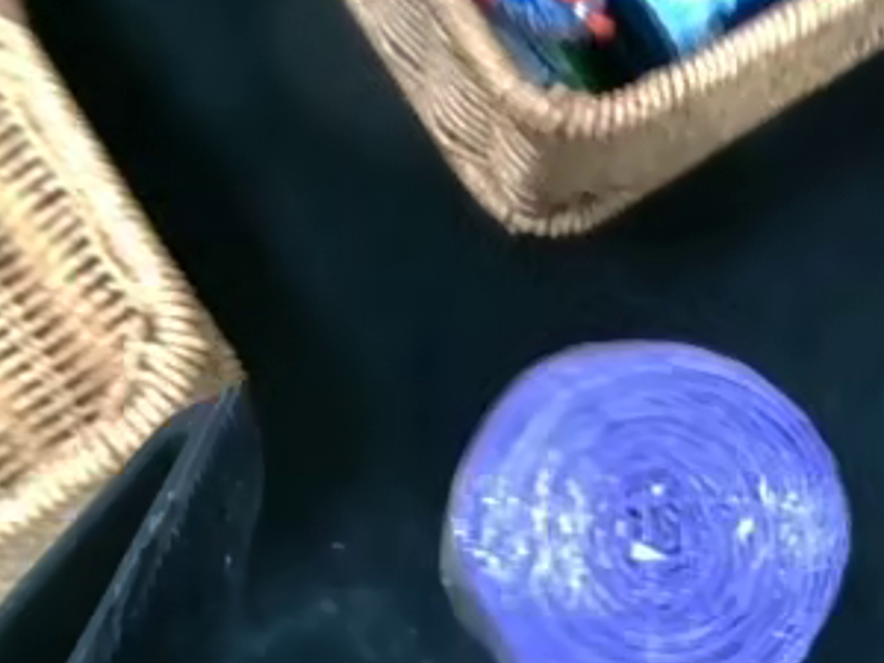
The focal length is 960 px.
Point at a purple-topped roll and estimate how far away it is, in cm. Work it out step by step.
Location: (649, 511)
Edges: (470, 451), (821, 626)
Size in pixels = √((821 − 470)² + (626 − 451)²) = 392 px
True size ≈ 6.2 cm
Distance from the camera = focal length × true size / size in pixels = 960 × 6.2 / 392 = 15.2 cm
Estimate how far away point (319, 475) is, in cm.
25.7
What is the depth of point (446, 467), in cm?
26.1
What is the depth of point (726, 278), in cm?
28.0
